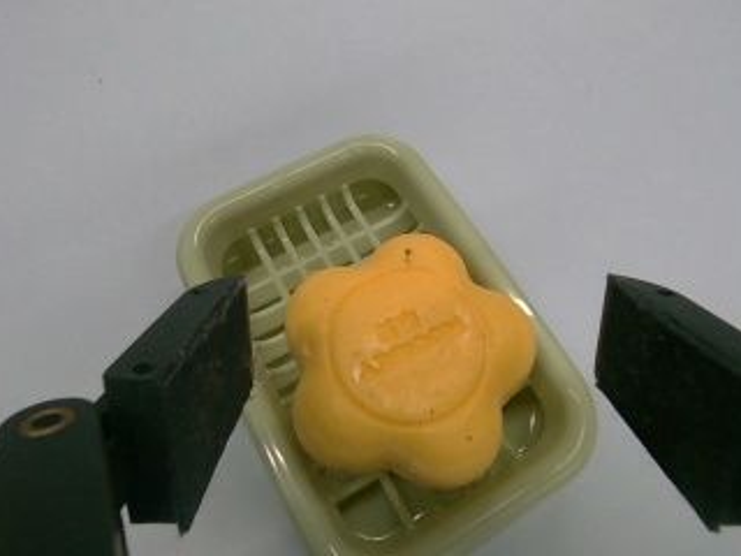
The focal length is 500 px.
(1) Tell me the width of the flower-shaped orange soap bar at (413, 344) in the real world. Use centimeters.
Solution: Approx. 5.8 cm.
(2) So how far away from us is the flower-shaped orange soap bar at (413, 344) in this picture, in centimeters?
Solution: Approx. 11.2 cm.
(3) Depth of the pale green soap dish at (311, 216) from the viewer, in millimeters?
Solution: Approx. 173 mm.
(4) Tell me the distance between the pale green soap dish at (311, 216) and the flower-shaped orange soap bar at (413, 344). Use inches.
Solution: Approx. 3.0 in.
